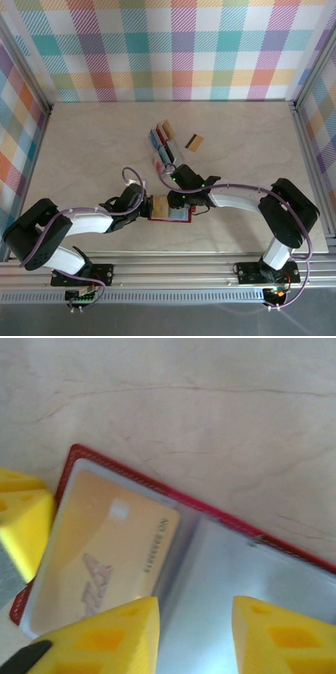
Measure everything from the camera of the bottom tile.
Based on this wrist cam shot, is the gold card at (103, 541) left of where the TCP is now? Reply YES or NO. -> YES
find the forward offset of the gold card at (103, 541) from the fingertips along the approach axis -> 3.8 centimetres from the fingertips.
